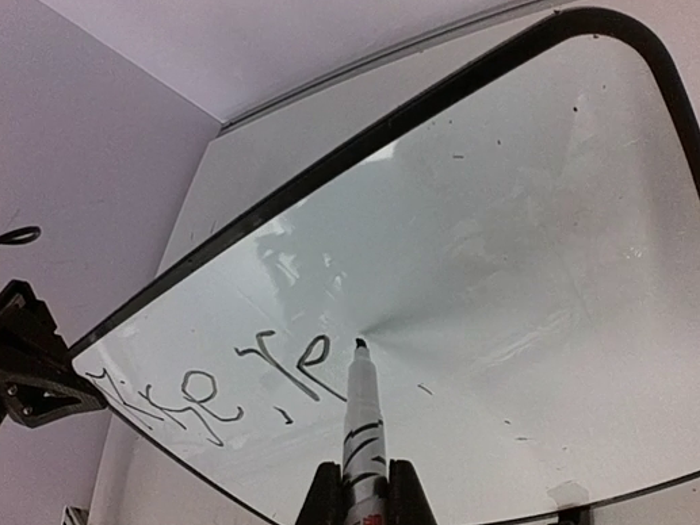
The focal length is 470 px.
**Question:** Tell me how far into the scene the spot at pixel x=169, y=91 sits, measured from the camera. Reply in plain English.
**Answer:** The spot at pixel x=169, y=91 lies at roughly 77.1 centimetres from the camera.

**Question:** For the log: distance between the spot at pixel x=122, y=497 and the spot at pixel x=448, y=122? Reply in plain English.
**Answer:** The distance from the spot at pixel x=122, y=497 to the spot at pixel x=448, y=122 is 66.8 centimetres.

**Question:** Out of the spot at pixel x=122, y=497 and the spot at pixel x=133, y=91, which one is the farther away? Reply in plain English.
**Answer:** In this photo, of the spot at pixel x=122, y=497 and the spot at pixel x=133, y=91, the more distant one is the spot at pixel x=133, y=91.

**Question:** Work out how far the spot at pixel x=115, y=334 is from the camera's viewpoint. Reply in plain English.
**Answer:** In camera coordinates, the spot at pixel x=115, y=334 has a depth of 19.5 centimetres.

**Question:** Find the distance between the spot at pixel x=591, y=39 and the camera. Reply in plain English.
**Answer:** The spot at pixel x=591, y=39 is at a depth of 8.1 centimetres.

**Question:** What distance is the spot at pixel x=448, y=122 from the camera at? Reply in plain English.
**Answer:** Seen from the camera, the spot at pixel x=448, y=122 lies at a depth of 10.1 centimetres.

**Question:** How far into the scene is the spot at pixel x=421, y=99, counting from the camera? Reply in plain English.
**Answer:** The distance from the camera to the spot at pixel x=421, y=99 is 10.0 centimetres.

**Question:** How far off is the spot at pixel x=421, y=99 from the spot at pixel x=133, y=91? Reply in plain English.
**Answer:** The actual distance between the spot at pixel x=133, y=91 and the spot at pixel x=421, y=99 is close to 78.3 centimetres.

